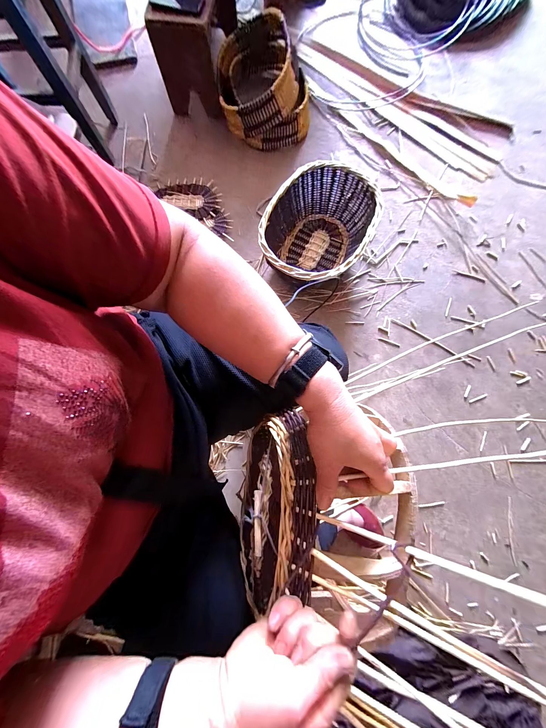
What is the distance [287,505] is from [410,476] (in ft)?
0.528

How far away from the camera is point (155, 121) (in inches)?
43.91

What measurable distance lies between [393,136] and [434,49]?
21.36 inches

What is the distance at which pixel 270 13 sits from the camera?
0.859m

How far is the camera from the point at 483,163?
102.9cm

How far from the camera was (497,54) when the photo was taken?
1.153 meters

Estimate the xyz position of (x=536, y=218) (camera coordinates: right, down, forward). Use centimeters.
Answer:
(103.0, -56.6, 98.2)

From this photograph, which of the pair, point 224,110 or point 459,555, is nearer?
point 459,555

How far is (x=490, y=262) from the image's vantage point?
0.935 m

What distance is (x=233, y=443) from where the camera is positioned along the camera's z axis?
80.1cm

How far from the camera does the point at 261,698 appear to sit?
21.1cm

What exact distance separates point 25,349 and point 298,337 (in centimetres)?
19.9

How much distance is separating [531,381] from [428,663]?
0.904m

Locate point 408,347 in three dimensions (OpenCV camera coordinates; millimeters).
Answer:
(473, -58, 875)

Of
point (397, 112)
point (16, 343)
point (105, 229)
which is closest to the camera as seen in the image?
point (16, 343)

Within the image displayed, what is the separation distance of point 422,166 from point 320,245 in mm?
560

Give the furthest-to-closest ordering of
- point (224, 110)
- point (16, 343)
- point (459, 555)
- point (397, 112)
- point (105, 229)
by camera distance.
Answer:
1. point (397, 112)
2. point (224, 110)
3. point (459, 555)
4. point (105, 229)
5. point (16, 343)

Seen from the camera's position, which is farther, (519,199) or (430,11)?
(430,11)

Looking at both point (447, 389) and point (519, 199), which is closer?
point (447, 389)

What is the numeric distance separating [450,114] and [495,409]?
4.017ft

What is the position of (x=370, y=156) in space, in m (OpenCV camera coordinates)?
(0.396, -0.839, 1.019)

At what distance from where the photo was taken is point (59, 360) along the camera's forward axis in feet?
0.531

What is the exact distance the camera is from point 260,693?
0.702 ft
